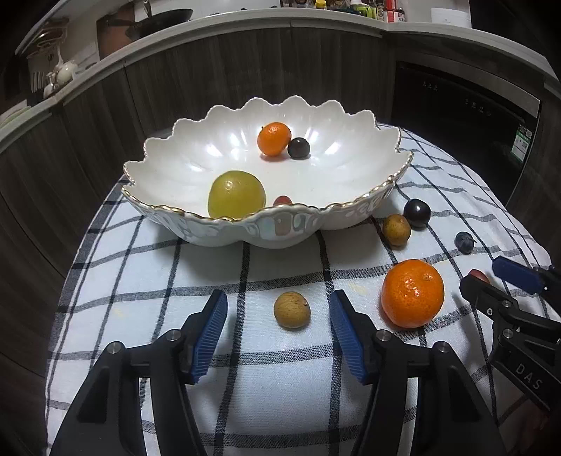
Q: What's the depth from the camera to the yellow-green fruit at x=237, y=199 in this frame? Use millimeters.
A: 151 millimeters.
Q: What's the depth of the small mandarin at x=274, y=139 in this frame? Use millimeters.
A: 237 millimeters.
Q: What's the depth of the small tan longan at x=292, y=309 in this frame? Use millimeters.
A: 118 millimeters.
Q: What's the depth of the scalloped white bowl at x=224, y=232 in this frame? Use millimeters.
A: 117 millimeters.
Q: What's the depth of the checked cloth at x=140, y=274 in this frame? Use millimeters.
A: 162 millimeters.
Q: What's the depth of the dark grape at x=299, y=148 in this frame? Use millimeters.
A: 248 millimeters.
